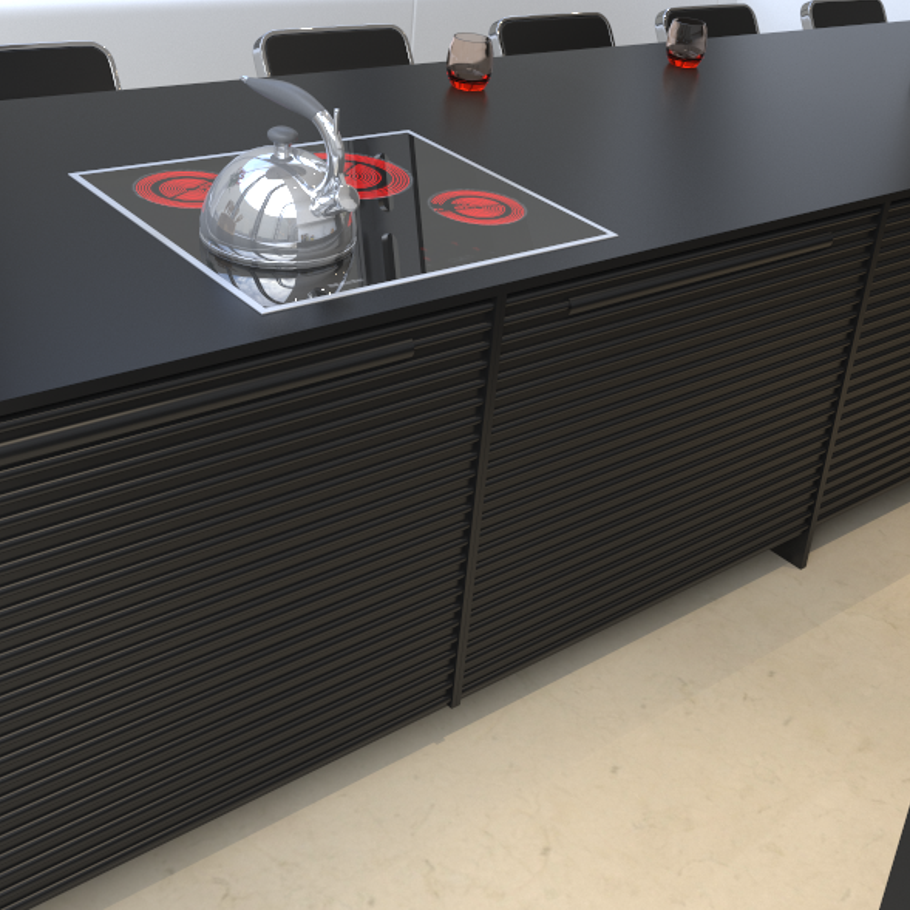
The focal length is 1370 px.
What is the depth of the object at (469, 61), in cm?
283.4
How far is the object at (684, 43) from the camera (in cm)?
327.5
